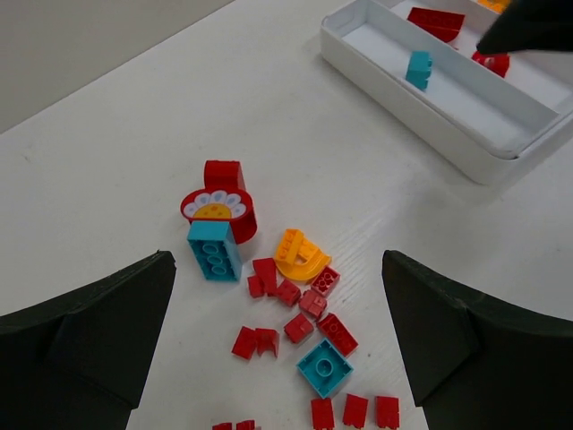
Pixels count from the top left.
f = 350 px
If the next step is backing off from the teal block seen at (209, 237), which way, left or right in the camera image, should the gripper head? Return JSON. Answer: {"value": "right"}
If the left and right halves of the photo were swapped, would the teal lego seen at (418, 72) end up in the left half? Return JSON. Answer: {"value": "yes"}
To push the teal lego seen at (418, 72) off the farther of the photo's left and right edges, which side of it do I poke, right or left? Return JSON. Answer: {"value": "right"}
